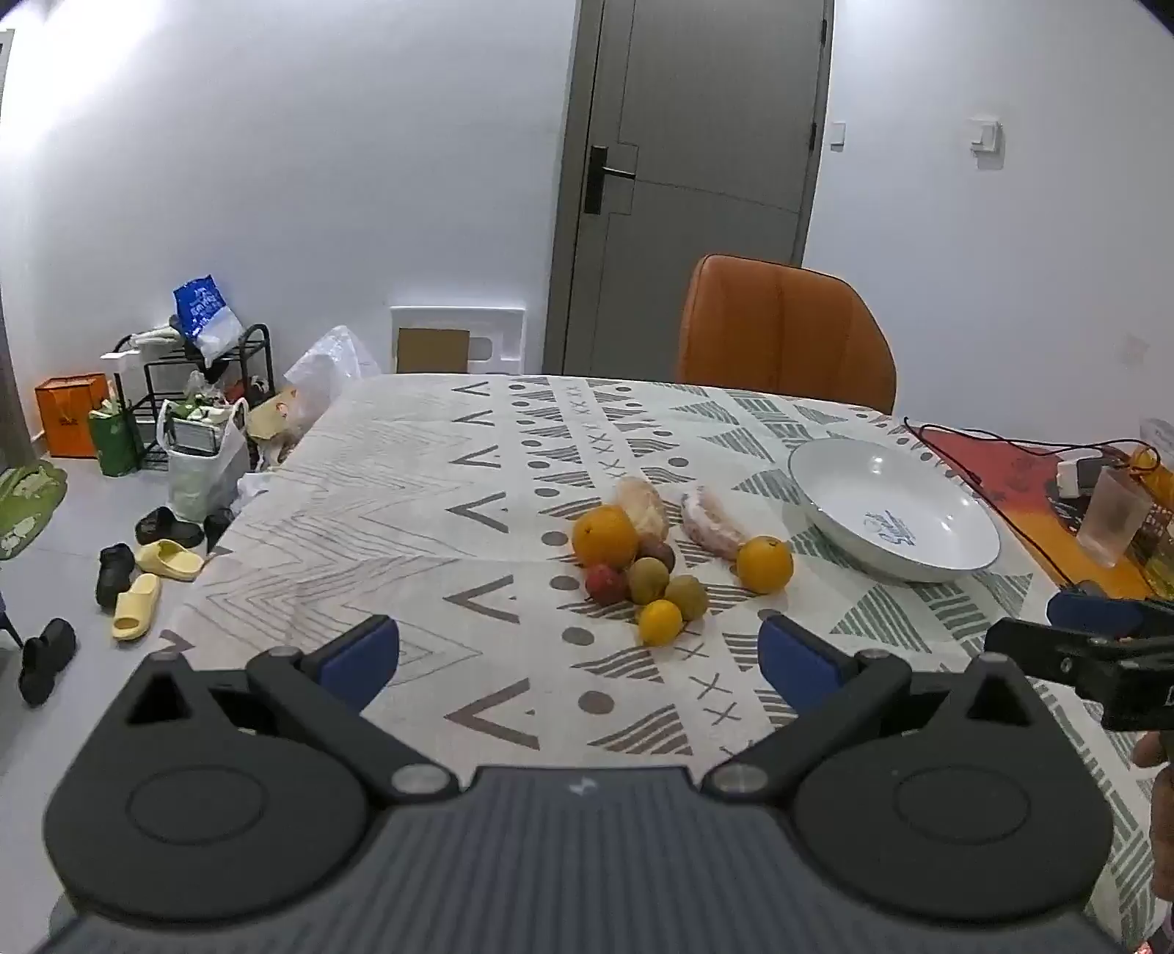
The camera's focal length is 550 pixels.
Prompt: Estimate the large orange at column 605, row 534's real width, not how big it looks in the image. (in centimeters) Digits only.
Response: 4.1

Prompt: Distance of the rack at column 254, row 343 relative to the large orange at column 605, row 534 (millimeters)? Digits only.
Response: 1774

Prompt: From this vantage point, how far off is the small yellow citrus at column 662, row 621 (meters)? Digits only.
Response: 0.291

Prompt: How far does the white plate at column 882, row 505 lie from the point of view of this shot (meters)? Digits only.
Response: 0.452

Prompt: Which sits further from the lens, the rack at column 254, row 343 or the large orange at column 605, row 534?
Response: rack

